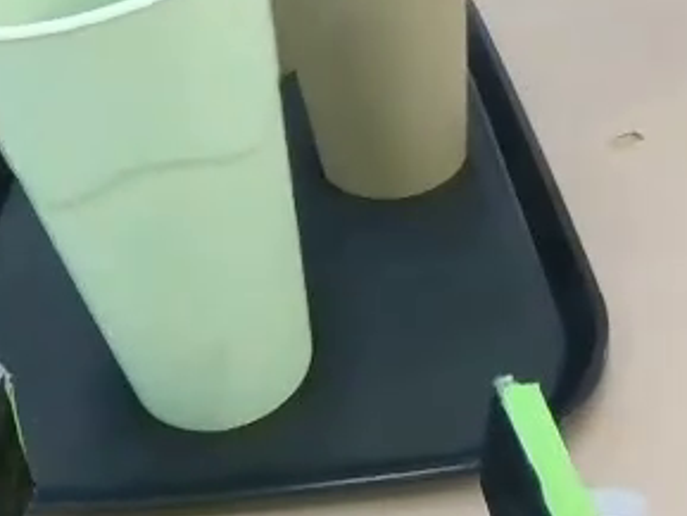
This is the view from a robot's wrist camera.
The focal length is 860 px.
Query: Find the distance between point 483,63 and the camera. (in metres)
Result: Roughly 0.417 metres from the viewpoint.
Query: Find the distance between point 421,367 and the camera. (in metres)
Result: Roughly 0.294 metres from the viewpoint.
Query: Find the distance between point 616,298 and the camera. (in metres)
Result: Roughly 0.308 metres from the viewpoint.
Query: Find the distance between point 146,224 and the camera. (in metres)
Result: Roughly 0.217 metres from the viewpoint.
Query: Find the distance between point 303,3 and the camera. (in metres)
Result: Roughly 0.303 metres from the viewpoint.
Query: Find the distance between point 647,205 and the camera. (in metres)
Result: Roughly 0.341 metres from the viewpoint.
